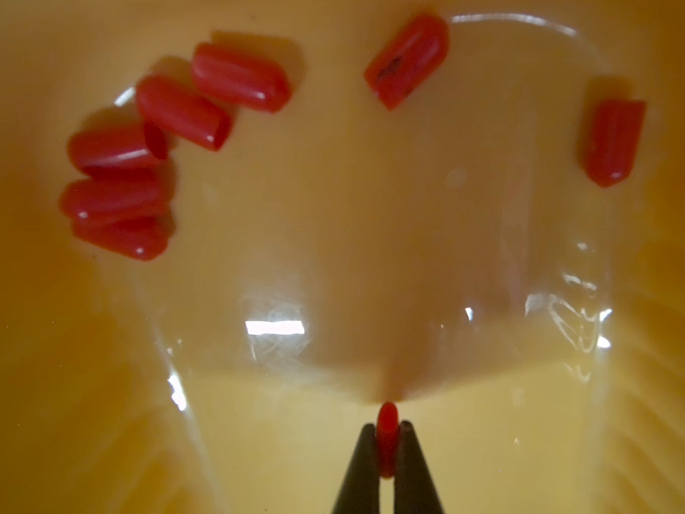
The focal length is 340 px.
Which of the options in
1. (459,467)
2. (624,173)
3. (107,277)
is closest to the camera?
(624,173)

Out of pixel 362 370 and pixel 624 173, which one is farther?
pixel 362 370

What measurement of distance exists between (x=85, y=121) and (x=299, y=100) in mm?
46

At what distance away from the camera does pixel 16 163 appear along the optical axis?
7.7cm

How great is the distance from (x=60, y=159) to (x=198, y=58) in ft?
0.13

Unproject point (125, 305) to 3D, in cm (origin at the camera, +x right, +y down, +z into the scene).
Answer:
(-5.7, 1.2, 9.9)

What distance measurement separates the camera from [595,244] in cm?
8.3

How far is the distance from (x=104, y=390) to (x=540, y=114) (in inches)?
4.95

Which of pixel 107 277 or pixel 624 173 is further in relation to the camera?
pixel 107 277

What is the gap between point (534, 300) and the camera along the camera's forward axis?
9.1 centimetres

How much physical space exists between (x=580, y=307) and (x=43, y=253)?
0.14m

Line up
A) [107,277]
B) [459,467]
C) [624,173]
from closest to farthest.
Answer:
[624,173] → [107,277] → [459,467]

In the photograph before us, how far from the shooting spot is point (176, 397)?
4.36 inches

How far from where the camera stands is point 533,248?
86 millimetres

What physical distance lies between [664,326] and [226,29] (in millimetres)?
123

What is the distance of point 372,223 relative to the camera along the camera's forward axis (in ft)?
0.28

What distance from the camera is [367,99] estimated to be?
76 mm

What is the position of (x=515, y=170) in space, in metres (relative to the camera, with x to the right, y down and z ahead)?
(0.043, -0.020, 0.079)

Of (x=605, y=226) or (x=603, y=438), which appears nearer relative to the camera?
(x=605, y=226)

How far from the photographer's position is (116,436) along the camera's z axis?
9.9cm

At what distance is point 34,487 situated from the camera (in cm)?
8.0

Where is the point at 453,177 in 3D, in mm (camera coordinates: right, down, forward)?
(28, -19, 81)

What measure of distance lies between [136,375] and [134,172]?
5.5 centimetres
